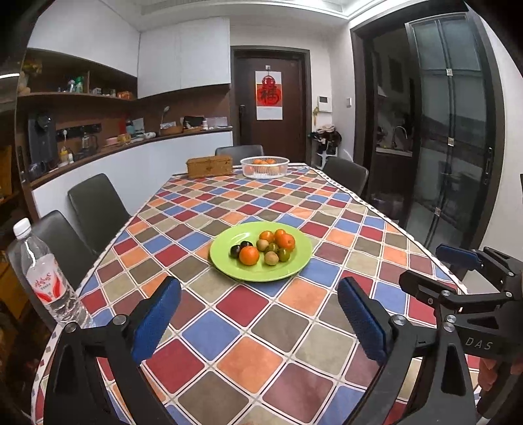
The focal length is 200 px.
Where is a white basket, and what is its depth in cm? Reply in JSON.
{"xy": [277, 170], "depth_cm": 98.2}
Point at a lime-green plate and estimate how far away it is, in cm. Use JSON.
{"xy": [260, 272], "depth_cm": 37.6}
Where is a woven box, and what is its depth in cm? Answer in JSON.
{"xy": [220, 164], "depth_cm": 103.8}
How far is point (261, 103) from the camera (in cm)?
218.1
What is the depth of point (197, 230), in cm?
53.9
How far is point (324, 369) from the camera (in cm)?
20.2
